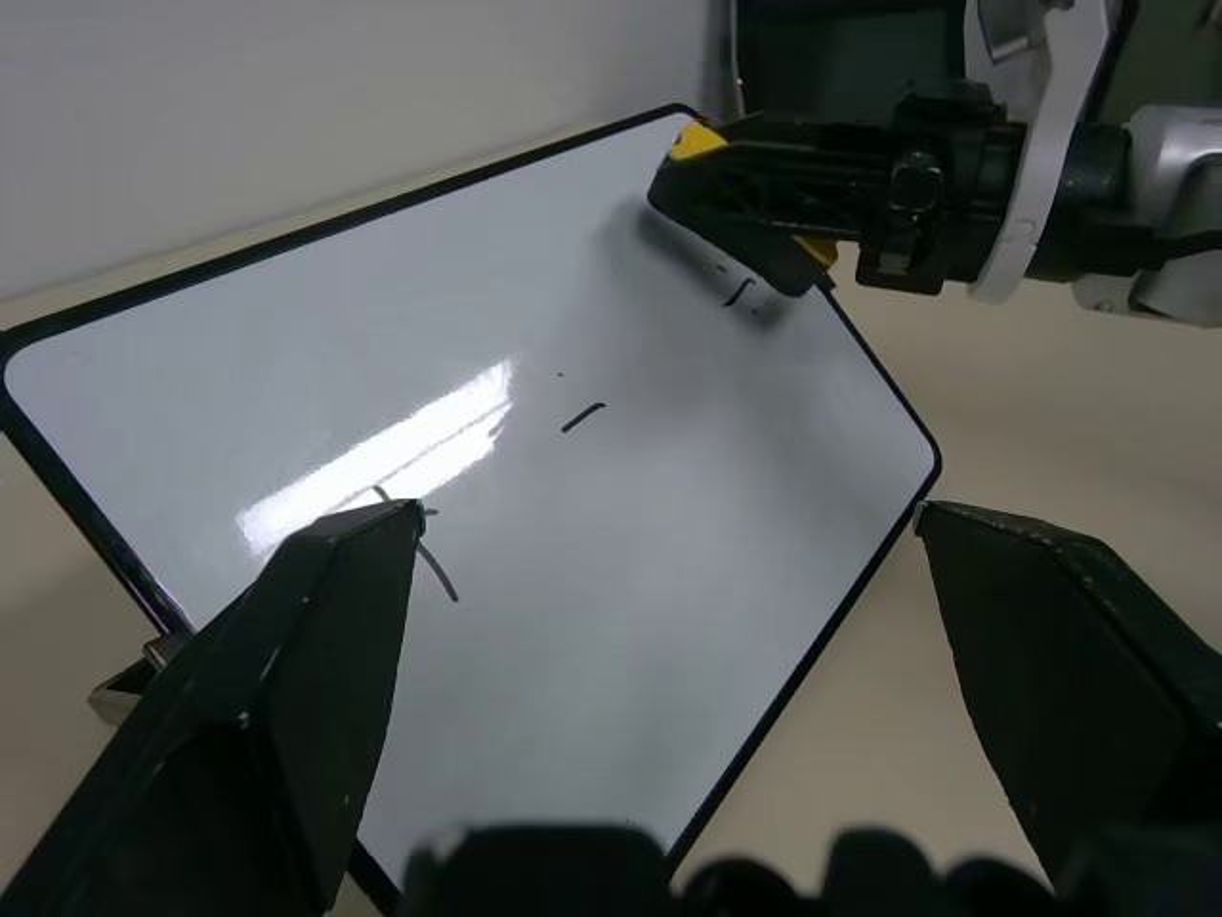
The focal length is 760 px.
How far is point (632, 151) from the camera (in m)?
0.29
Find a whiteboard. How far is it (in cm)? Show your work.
Pixel: (655, 558)
Opposite edges: (311, 229), (734, 769)
Apparent size = sqrt((734 - 311)**2 + (769 - 229)**2) = 686 px
Actual size ~ 19.5 cm
Depth = focal length * actual size / apparent size = 760 * 19.5 / 686 = 21.6 cm
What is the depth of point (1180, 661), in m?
0.06
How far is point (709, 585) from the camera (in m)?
0.24
